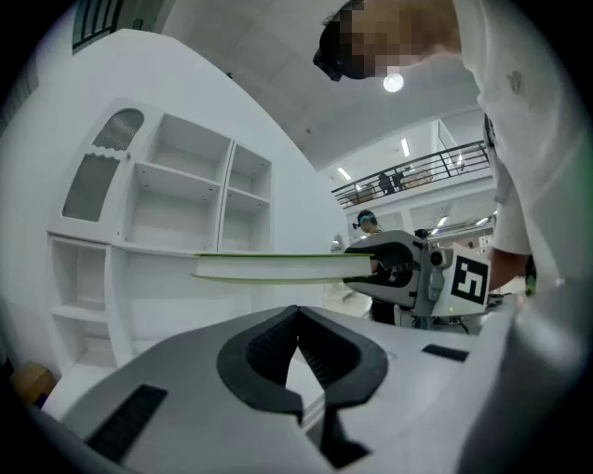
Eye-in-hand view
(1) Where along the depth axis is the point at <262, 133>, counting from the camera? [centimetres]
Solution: 120.9 centimetres.
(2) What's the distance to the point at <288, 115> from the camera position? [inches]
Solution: 140.6 inches.
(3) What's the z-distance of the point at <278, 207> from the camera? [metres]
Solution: 1.165 metres.
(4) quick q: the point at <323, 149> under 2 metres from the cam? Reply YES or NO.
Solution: NO.
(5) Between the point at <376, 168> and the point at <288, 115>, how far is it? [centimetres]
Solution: 331.9 centimetres.
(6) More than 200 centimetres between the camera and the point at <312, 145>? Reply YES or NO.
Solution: YES.
